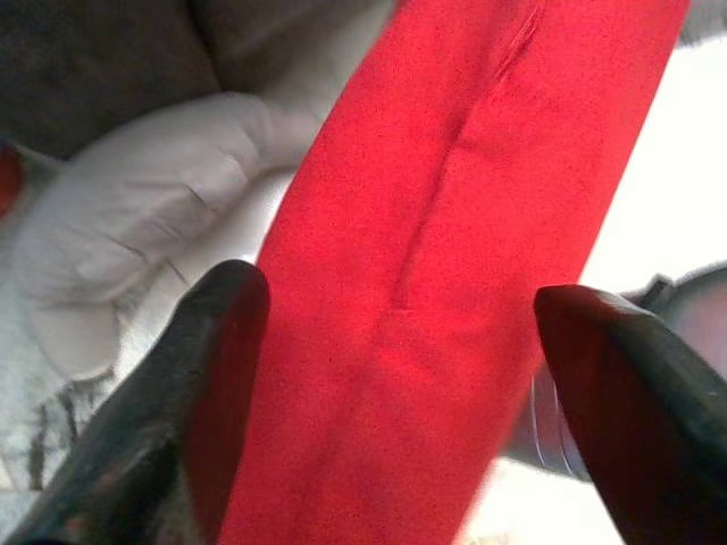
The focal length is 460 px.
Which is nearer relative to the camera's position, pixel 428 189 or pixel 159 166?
pixel 428 189

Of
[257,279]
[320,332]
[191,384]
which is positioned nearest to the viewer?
[191,384]

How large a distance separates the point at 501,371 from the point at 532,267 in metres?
0.03

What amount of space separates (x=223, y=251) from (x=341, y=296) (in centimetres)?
61.4

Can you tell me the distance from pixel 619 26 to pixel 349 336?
109 millimetres

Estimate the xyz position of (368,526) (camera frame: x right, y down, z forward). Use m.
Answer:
(0.001, 0.052, 0.095)

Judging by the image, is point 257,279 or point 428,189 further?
point 428,189

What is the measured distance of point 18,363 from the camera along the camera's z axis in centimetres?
64.9

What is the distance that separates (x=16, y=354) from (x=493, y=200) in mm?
761

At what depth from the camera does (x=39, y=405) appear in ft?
2.12

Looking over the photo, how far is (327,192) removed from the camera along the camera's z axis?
0.375 ft

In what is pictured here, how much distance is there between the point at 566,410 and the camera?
8.8cm

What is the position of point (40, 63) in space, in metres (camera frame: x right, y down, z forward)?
(-0.254, -0.167, 0.361)

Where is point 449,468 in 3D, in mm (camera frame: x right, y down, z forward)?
(18, 42, 99)

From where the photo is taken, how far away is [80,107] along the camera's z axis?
435 millimetres

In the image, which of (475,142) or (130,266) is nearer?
(475,142)

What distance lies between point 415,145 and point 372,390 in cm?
6.1

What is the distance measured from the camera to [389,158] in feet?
0.38

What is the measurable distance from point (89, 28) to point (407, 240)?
387 millimetres

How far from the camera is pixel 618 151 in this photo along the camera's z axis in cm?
11.8

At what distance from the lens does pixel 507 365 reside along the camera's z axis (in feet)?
0.34

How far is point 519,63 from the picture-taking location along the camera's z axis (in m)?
0.12

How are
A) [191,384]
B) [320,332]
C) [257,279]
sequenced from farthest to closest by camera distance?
[320,332] > [257,279] > [191,384]
